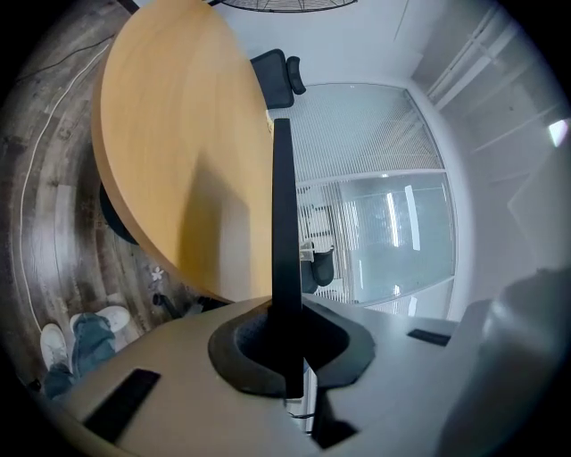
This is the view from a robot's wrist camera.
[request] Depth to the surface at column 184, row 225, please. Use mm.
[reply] About 104 mm.
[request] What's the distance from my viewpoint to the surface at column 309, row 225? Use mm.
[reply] About 1039 mm.
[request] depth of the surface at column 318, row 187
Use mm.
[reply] About 1021 mm.
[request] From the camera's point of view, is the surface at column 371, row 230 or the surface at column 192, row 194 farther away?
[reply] The surface at column 371, row 230.
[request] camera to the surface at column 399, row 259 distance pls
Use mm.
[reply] About 937 mm.
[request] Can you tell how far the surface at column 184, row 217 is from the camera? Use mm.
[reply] About 105 mm.
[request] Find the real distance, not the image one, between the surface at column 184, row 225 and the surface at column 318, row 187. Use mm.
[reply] About 1028 mm.
